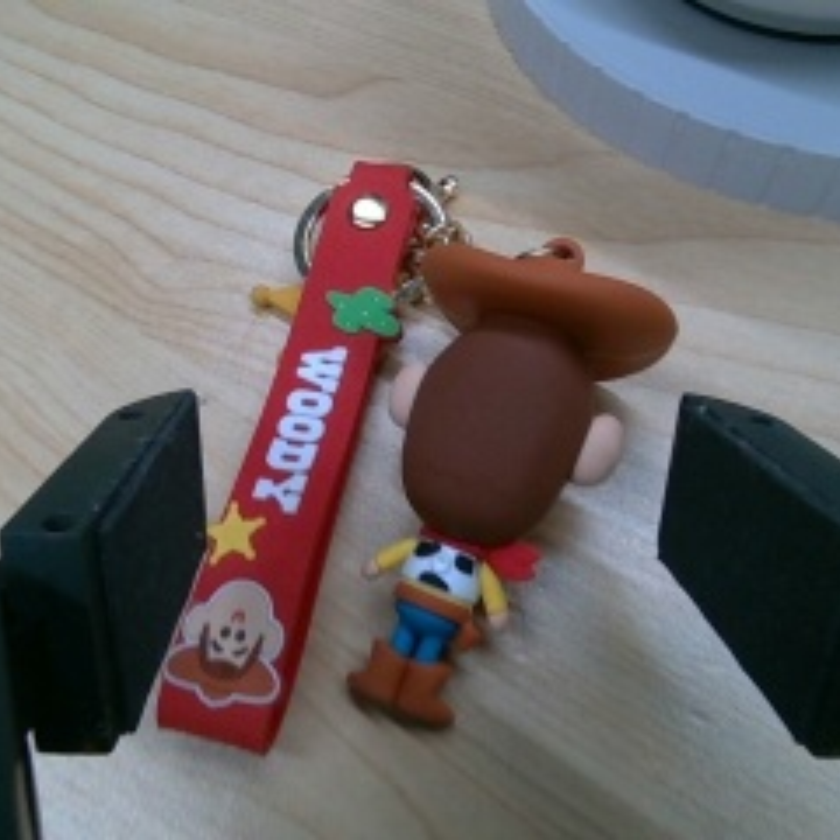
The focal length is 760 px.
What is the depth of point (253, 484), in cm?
12.1
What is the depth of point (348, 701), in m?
0.12
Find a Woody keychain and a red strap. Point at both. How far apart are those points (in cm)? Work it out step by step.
Woody keychain: at (561, 327), depth ≈ 11.1 cm
Red strap: at (243, 628), depth ≈ 10.8 cm
Gap in the image plane ≈ 6.3 cm
Depth gap = 11.1 - 10.8 = 0.3 cm
Total distance = √(gap in the image plane² + depth gap²) = √(6.3² + 0.3²) = 6.3 cm
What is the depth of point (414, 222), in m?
0.15
